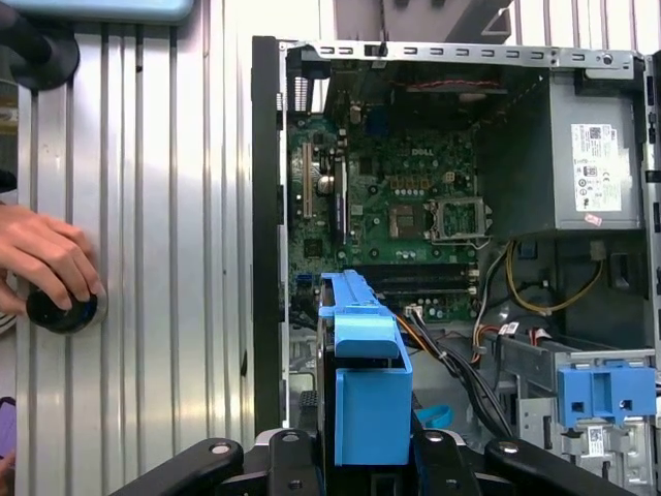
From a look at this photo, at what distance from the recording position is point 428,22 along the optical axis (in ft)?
1.68

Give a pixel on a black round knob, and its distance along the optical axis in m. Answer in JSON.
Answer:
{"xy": [63, 309], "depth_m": 0.415}

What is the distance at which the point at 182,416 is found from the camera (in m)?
0.47

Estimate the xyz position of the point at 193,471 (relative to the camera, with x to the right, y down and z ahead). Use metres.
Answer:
(-0.032, 0.052, 0.096)

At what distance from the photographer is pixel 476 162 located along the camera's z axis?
1.639ft

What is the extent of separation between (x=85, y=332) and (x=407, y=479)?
18.48 inches

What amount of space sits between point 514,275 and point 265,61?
37.7cm

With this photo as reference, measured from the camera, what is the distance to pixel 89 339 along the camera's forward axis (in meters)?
0.47

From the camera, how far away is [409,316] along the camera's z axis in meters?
0.46

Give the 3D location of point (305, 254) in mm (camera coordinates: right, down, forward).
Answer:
(-26, 2, 474)

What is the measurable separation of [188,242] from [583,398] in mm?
425

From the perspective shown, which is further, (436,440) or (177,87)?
(177,87)

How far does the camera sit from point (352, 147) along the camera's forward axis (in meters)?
0.49

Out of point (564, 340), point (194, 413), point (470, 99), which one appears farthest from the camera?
point (194, 413)

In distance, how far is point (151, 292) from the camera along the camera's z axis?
478 mm

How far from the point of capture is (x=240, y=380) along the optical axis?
18.94 inches

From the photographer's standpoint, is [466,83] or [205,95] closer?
[466,83]

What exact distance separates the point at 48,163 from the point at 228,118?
218mm
